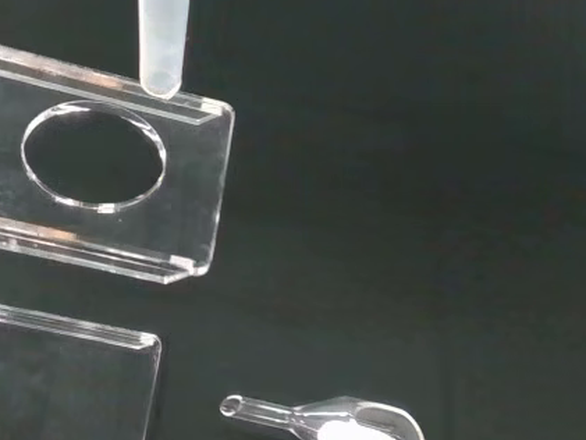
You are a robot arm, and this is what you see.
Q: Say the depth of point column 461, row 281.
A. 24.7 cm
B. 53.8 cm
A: B
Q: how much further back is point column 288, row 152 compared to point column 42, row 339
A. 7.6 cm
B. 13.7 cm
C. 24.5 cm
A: B
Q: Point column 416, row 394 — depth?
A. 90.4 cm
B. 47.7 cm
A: B
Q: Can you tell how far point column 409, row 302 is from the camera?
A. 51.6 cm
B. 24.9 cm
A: A
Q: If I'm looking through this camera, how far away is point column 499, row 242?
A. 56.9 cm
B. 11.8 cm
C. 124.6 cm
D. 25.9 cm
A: A
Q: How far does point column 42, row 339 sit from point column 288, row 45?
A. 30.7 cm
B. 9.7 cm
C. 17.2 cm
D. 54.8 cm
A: A
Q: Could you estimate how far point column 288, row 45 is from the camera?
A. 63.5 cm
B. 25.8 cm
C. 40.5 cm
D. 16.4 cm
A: A
